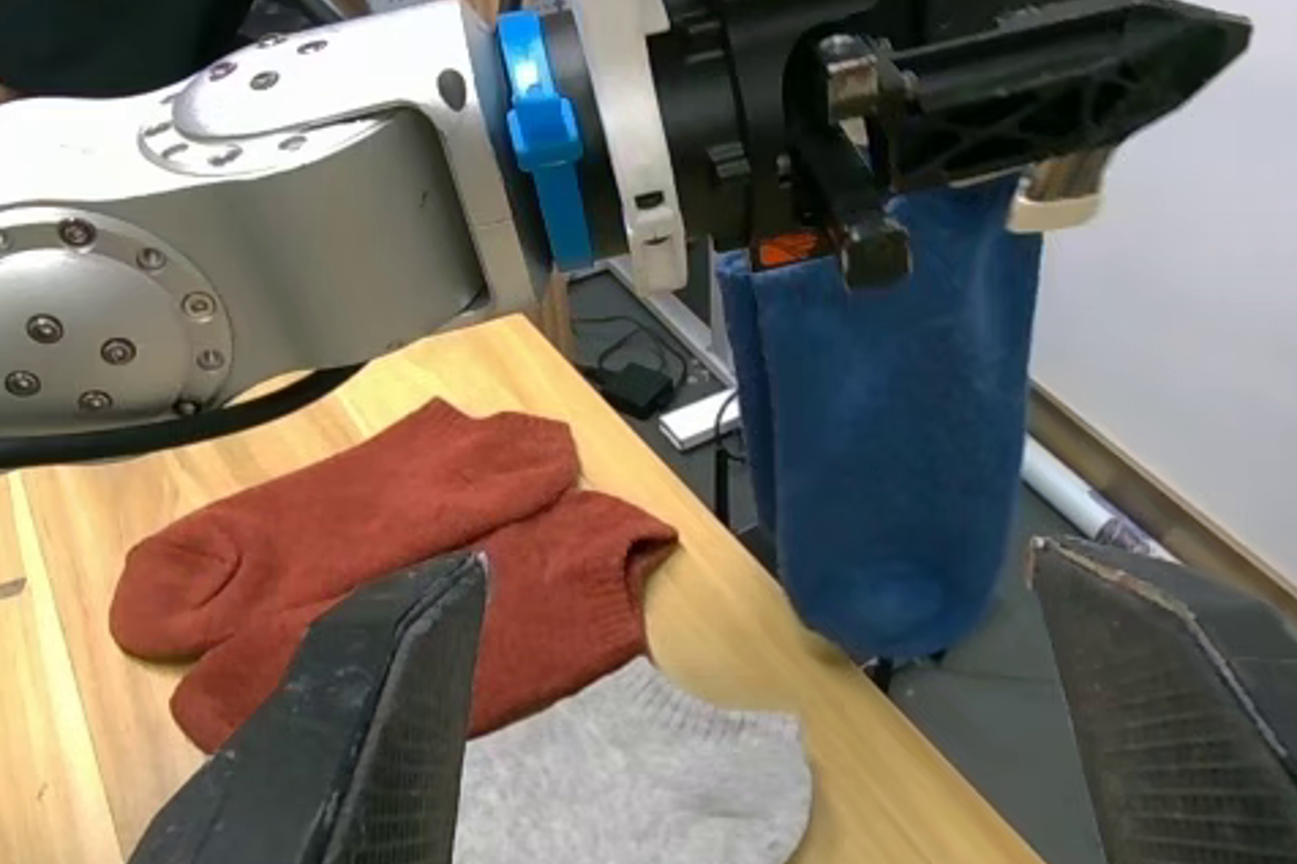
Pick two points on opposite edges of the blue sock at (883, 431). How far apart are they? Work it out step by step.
Physical size ≈ 9.0 cm
Edge pixels: (748, 452), (1026, 409)
Apparent size = √((1026 - 748)² + (452 - 409)²) = 281 px
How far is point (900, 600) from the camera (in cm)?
34.1
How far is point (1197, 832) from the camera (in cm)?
7.4
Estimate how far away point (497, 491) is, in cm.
42.5
